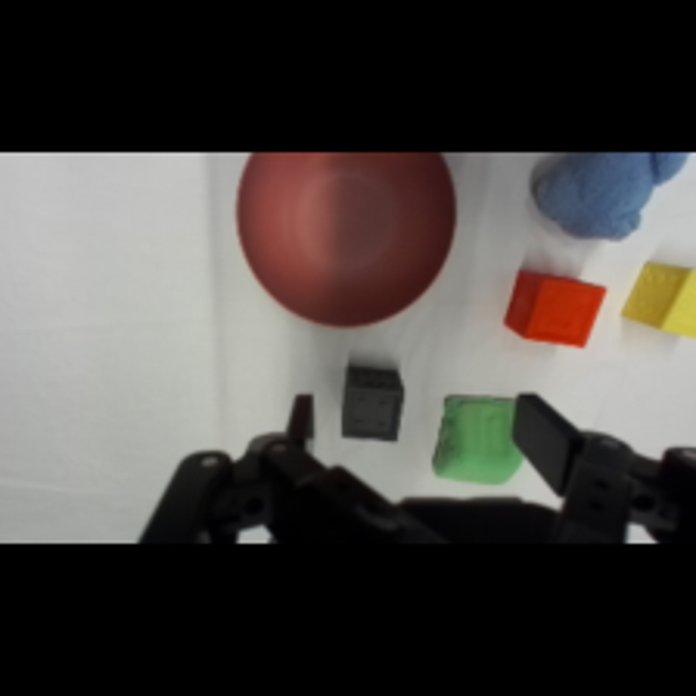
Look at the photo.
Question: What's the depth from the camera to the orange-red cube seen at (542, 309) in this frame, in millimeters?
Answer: 334 millimeters.

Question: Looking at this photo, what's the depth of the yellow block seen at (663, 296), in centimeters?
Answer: 33.9 centimeters.

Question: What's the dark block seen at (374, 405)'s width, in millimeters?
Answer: 55 millimeters.

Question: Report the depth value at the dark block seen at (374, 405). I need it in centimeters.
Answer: 36.9 centimeters.

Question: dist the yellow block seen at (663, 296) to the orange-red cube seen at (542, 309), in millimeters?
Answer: 112 millimeters.

